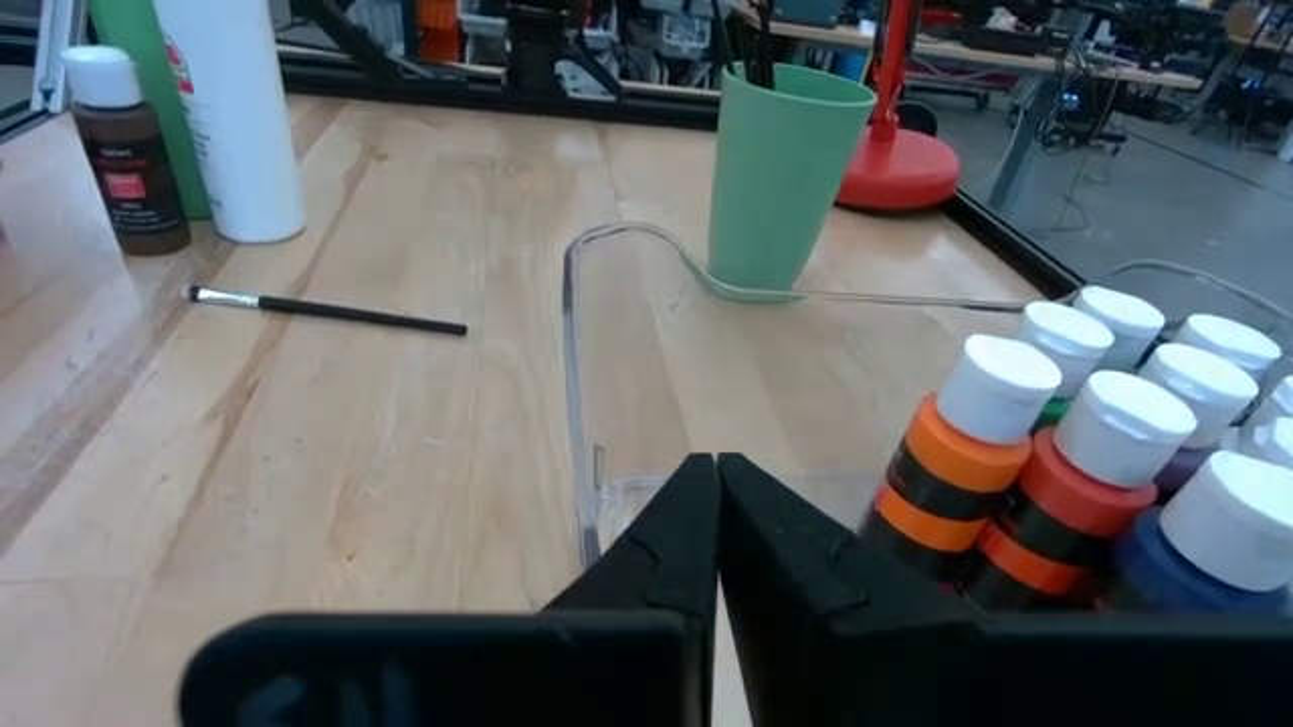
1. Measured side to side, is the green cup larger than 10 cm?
no
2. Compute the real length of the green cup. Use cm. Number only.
13.0
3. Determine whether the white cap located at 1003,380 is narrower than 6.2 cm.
yes
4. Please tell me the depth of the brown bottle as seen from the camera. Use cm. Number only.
31.7
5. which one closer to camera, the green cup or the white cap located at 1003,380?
white cap
